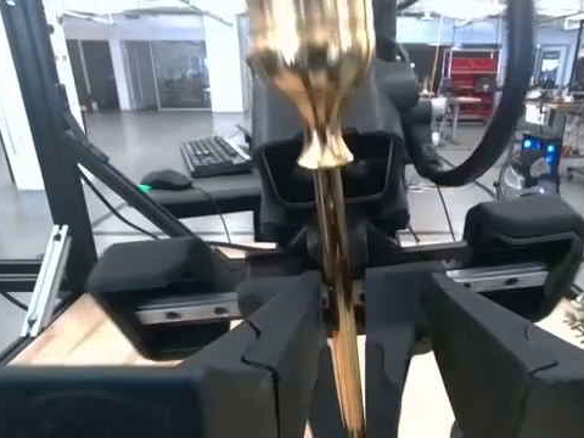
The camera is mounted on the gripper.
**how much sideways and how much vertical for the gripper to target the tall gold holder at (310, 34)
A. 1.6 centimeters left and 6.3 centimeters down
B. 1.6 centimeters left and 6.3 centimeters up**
B

